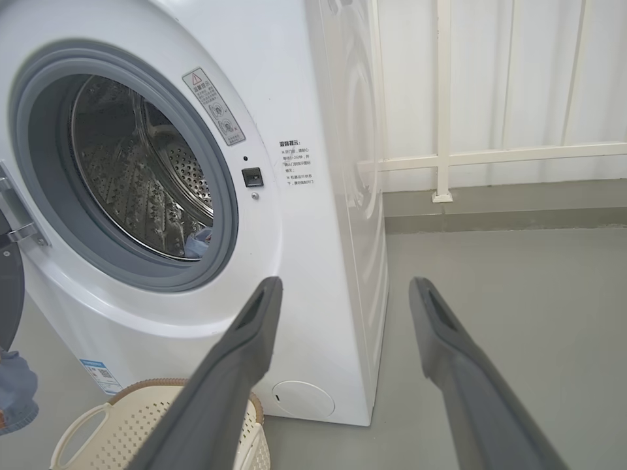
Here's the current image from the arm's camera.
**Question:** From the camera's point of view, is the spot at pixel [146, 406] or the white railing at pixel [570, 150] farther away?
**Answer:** white railing at pixel [570, 150]

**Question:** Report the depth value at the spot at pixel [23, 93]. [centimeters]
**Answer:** 39.9

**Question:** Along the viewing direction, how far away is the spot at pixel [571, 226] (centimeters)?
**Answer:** 91.4

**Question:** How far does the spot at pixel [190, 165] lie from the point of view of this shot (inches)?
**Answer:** 30.0

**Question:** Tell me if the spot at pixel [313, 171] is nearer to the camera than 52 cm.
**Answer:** Yes

